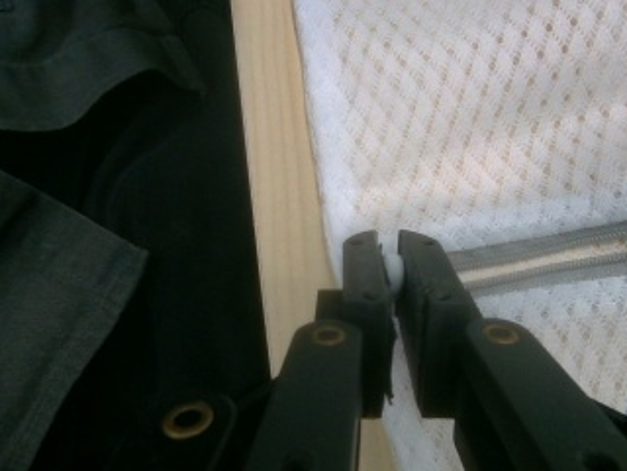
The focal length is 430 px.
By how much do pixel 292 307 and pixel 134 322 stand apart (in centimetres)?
9.2

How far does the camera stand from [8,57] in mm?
193

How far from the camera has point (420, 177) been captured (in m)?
0.122

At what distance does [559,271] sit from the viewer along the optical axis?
10.9cm

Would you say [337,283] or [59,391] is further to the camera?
[59,391]

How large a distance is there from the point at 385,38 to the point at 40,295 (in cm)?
16.0

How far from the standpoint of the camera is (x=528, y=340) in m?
0.064

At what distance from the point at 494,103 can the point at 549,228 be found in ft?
0.132

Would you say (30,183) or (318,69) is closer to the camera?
(318,69)

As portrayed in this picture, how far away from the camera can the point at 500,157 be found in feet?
0.390

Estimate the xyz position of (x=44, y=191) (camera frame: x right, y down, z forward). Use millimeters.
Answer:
(-111, -18, 184)

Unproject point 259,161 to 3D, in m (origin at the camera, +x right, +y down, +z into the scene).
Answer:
(-0.016, -0.023, 0.133)

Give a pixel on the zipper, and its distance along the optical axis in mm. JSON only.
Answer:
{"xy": [622, 244], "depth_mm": 108}

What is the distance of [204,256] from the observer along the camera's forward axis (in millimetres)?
182

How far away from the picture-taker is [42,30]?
20.1 cm

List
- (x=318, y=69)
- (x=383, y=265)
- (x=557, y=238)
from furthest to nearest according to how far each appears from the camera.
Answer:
(x=318, y=69) > (x=557, y=238) > (x=383, y=265)

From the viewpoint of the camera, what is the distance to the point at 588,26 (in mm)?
120
